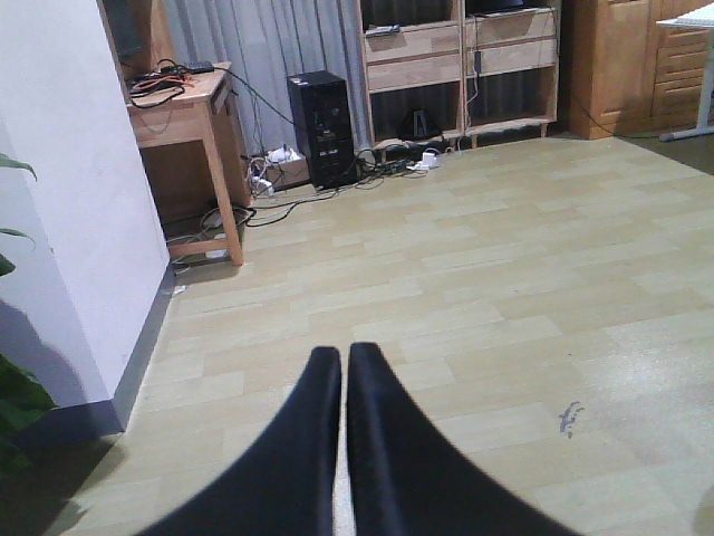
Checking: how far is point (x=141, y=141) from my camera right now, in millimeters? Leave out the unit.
2123
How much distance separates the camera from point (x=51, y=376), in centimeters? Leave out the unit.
140.1
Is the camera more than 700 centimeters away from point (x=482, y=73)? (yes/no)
no
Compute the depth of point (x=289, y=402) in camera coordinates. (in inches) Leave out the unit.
3.5
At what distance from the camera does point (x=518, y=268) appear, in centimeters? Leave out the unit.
206.0
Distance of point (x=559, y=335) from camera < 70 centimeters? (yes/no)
no
